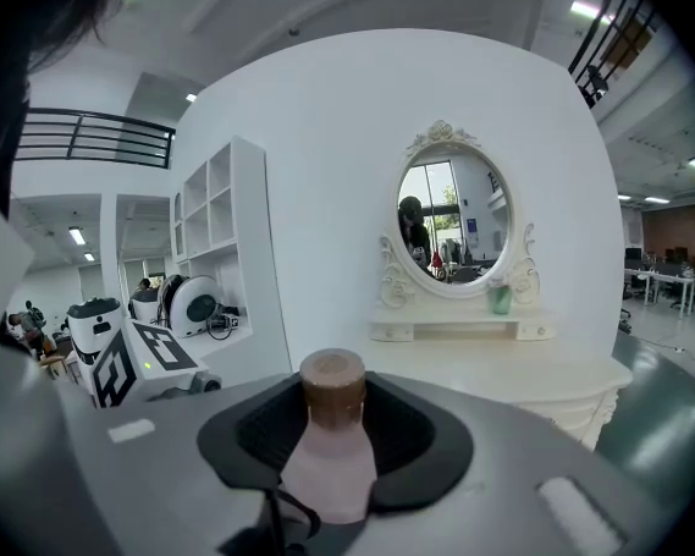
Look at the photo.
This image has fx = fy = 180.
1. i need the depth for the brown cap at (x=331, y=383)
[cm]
~8.5 centimeters
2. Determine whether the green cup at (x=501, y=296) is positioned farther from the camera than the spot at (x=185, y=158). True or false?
False
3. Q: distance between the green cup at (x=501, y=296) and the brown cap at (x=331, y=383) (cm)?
~71.3 centimeters
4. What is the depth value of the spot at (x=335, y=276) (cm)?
~91.7 centimeters
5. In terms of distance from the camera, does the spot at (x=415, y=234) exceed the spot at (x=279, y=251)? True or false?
False
